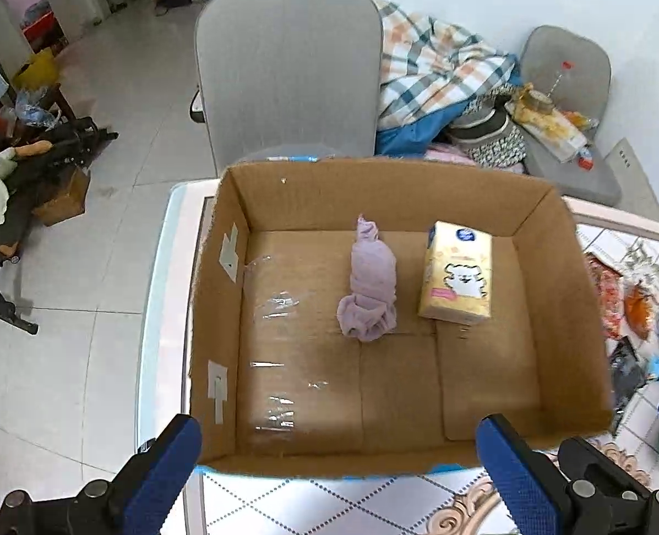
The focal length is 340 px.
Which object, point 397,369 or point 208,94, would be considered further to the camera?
point 208,94

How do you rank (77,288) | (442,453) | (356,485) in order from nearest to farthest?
(442,453)
(356,485)
(77,288)

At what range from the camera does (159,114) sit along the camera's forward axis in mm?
1506

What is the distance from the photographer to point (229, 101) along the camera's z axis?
0.65 m

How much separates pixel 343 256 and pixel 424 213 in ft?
0.31

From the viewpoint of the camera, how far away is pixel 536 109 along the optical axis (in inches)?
32.04

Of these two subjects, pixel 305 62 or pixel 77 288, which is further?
pixel 77 288

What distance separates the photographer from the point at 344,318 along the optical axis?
299mm

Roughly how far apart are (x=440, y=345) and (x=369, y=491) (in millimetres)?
158

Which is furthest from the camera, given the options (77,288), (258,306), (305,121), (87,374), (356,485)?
(77,288)

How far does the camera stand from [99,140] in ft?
4.42

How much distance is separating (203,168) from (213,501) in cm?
132.0

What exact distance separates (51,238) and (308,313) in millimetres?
1567

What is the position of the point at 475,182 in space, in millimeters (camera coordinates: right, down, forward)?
(138, -85, 296)

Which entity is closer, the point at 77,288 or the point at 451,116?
the point at 451,116

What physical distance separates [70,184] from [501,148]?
1680 mm

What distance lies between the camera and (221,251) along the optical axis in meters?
0.28

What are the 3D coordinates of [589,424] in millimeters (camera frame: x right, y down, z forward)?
(227, 126, 204)

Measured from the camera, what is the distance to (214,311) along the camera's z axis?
10.12 inches

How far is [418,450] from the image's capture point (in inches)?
10.54

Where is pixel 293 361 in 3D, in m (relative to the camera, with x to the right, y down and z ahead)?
(-0.034, 0.087, 0.305)

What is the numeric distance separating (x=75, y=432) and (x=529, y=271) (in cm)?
139.0

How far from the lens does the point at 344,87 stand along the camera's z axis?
0.65m
